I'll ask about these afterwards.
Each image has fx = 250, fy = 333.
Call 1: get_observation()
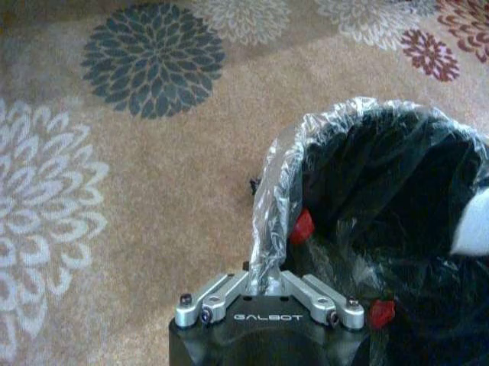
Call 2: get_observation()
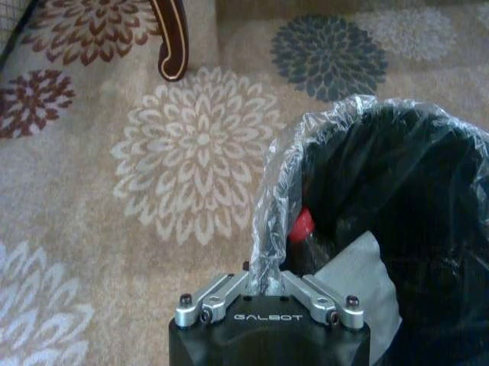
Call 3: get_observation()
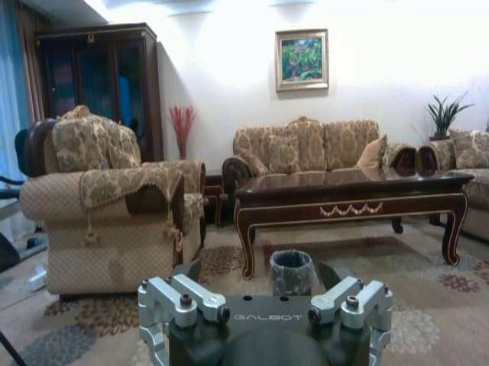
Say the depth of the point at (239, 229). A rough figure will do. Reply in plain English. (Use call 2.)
Roughly 52cm from the viewpoint.
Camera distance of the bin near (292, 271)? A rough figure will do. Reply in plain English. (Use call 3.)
It's roughly 126cm from the lens.
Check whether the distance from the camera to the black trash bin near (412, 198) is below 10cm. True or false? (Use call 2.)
False
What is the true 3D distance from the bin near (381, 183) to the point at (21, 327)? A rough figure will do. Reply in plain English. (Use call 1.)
I get 55cm.
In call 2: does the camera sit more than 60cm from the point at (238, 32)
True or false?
True
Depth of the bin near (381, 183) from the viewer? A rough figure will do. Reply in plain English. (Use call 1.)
Somewhere near 23cm.
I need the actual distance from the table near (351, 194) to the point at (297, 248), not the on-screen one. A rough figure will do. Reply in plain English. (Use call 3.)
Straight line: 70cm.
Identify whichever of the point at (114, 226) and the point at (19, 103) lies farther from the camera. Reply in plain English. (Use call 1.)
That's the point at (19, 103).
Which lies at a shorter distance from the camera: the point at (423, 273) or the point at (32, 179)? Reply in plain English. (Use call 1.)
The point at (423, 273) is closer to the camera.
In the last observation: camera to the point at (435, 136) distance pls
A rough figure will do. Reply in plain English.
Roughly 349cm.
